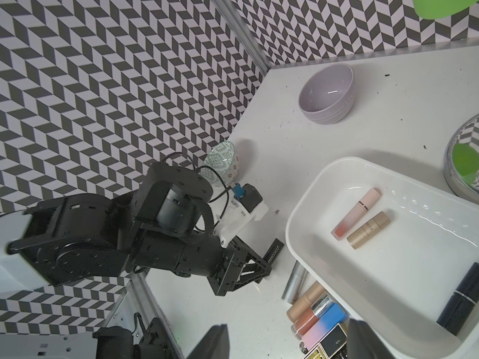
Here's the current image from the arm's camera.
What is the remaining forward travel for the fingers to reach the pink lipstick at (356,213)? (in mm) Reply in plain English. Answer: Looking down the gripper's axis, the fingertips are behind the pink lipstick at (356,213) by 243 mm.
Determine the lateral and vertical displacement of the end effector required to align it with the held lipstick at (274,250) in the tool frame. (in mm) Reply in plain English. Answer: To center the held lipstick at (274,250) on the tool axis, the gripper moves 4 mm to the left and 168 mm down.
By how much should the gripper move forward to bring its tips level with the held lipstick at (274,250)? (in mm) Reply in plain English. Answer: For the fingertips to be even with the held lipstick at (274,250), the arm must advance 268 mm.
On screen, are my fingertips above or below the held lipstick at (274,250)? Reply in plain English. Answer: The fingertips appear below the held lipstick at (274,250) in the camera image.
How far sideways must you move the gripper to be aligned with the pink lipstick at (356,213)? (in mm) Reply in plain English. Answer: The arm's lateral step to align the jaws with the pink lipstick at (356,213) is 120 mm to the right.
